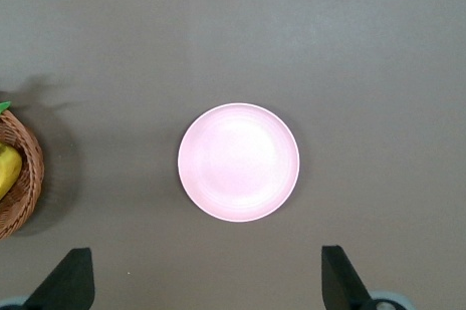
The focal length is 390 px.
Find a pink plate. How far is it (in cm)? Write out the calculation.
Position in the image: (238, 159)
Endpoints: (178, 162), (298, 162)
Apparent span = 298 − 178 = 120 px
True span ≈ 19.7 cm
Depth = focal length × true span ÷ apparent span = 390 × 19.7 ÷ 120 = 64.0 cm
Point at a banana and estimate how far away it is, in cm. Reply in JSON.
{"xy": [4, 172], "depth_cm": 60.5}
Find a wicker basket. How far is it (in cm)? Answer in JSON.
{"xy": [15, 207], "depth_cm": 63.7}
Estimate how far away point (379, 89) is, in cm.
63.3
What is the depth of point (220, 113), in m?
0.633
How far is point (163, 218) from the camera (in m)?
0.666
